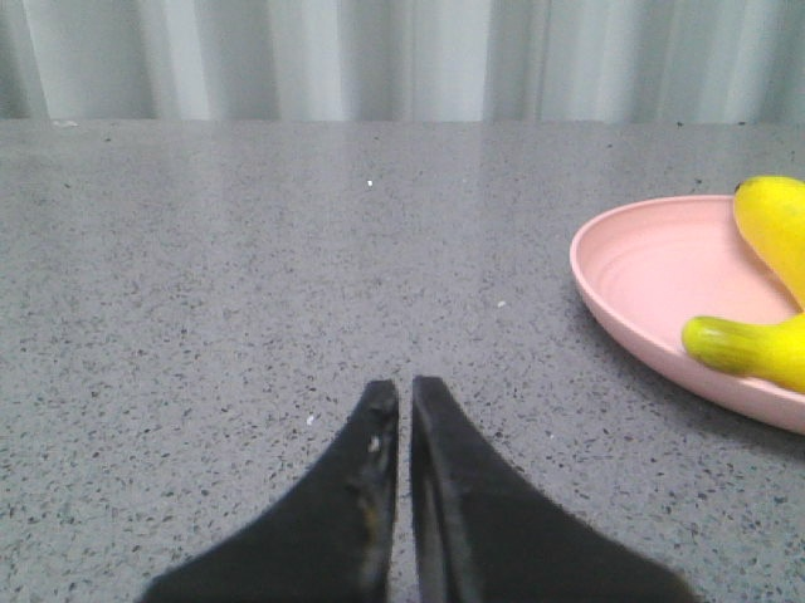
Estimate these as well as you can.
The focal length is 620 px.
Can you see if the banana near 752,348 is left of the fingertips?
Nope

Advance the TCP 0.04 metres along its approach direction: would it remain short of the banana near 752,348?
Yep

How far forward until the jaws are level with the plate near 647,282?
0.199 metres

